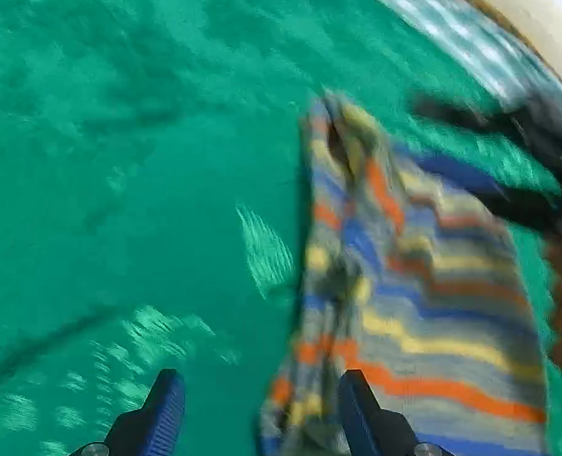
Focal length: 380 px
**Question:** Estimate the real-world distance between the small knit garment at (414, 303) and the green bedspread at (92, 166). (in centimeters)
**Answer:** Estimated: 19.3 cm.

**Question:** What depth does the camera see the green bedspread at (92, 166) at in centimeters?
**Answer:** The depth is 18.4 cm.

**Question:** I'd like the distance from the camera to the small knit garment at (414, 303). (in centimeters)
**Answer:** 20.9 cm.

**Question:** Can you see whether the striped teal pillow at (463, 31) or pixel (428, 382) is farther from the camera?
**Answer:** I think the striped teal pillow at (463, 31).

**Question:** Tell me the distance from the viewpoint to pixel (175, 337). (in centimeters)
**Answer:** Close to 14.8 cm.

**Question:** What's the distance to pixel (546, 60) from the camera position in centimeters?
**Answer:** About 124.2 cm from the camera.

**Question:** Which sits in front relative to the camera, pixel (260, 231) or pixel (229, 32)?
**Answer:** Pixel (260, 231) is nearer.

